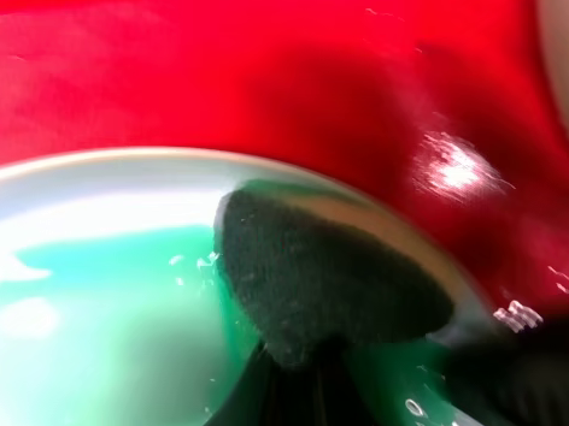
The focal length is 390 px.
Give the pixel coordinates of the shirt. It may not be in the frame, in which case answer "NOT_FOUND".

NOT_FOUND

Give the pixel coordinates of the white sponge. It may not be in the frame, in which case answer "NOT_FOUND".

NOT_FOUND

